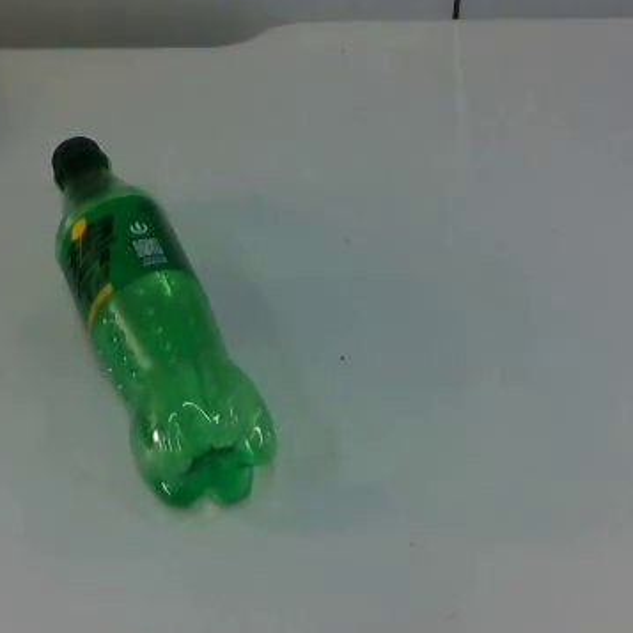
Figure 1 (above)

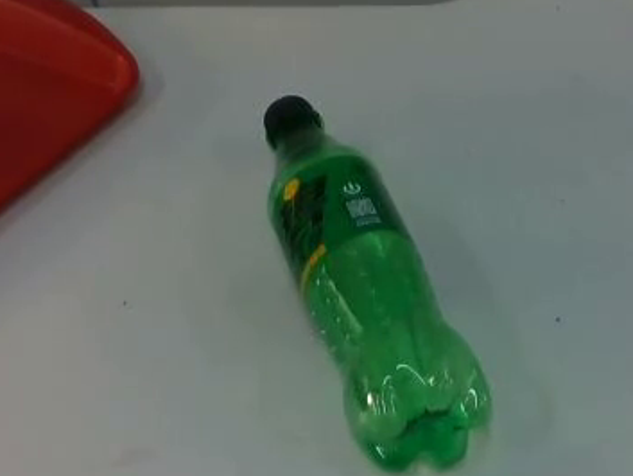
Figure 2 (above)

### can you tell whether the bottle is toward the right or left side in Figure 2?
right

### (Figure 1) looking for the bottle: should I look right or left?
left

